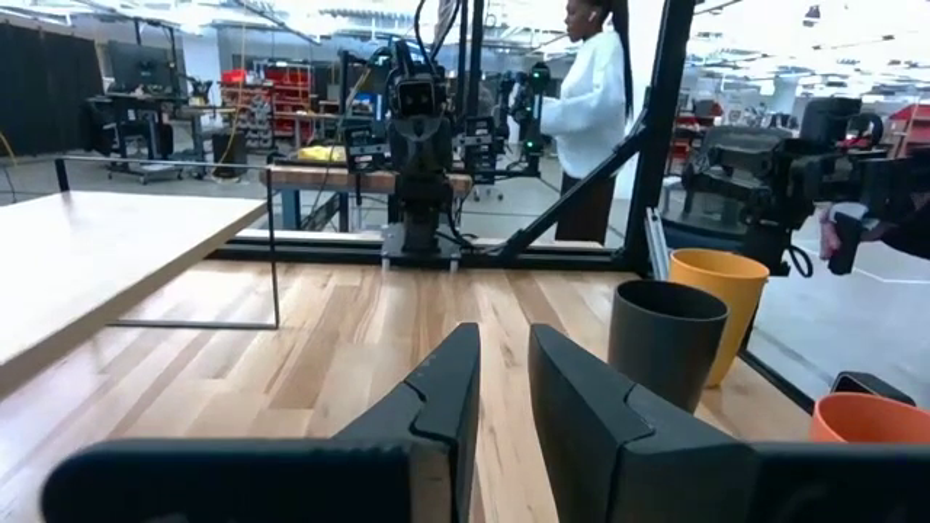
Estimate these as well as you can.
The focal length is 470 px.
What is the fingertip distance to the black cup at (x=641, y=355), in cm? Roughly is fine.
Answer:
25
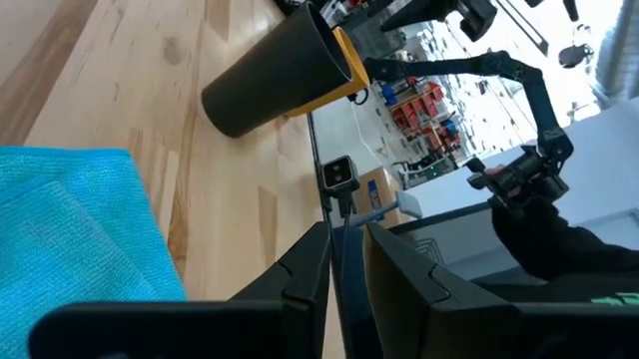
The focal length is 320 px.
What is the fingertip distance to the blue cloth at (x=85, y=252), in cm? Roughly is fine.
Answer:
13
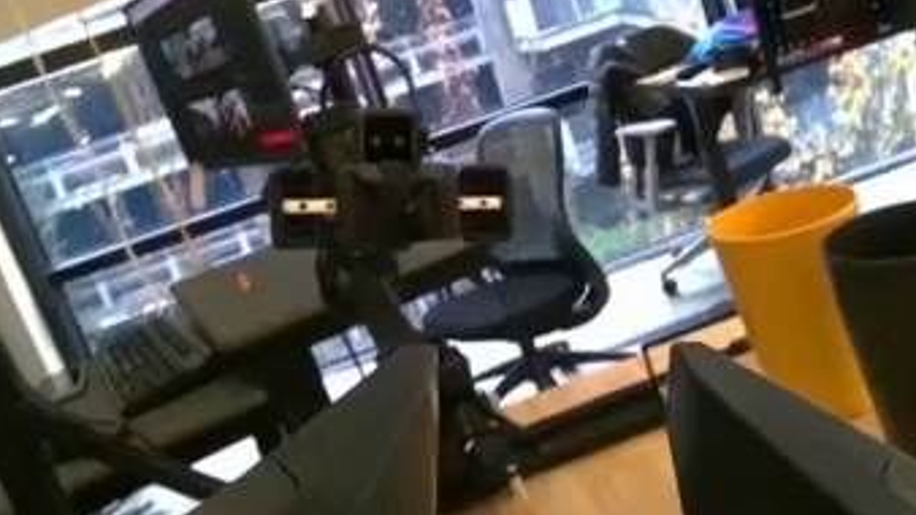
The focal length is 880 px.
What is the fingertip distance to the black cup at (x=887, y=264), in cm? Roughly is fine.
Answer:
31
